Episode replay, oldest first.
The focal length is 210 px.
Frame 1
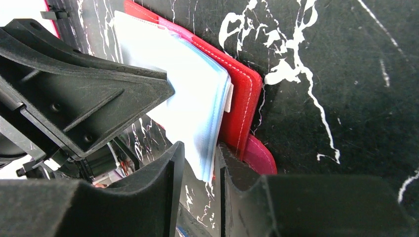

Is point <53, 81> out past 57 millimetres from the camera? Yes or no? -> yes
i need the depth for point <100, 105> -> Point <100, 105> sits about 148 millimetres away.
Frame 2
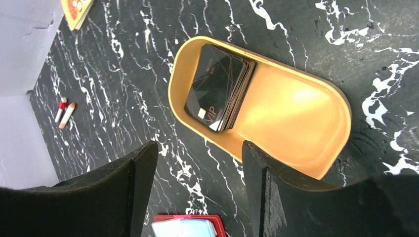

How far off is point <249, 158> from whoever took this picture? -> Estimated at 123 millimetres.
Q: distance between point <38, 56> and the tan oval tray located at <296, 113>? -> It comes to 715 millimetres.
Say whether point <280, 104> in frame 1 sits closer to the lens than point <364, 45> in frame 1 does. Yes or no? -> no
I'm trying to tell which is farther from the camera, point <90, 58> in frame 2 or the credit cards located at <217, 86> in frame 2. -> It's point <90, 58> in frame 2.
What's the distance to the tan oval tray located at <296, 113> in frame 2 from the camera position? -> The tan oval tray located at <296, 113> in frame 2 sits about 216 millimetres away.
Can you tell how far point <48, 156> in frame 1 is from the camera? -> 143 millimetres from the camera.
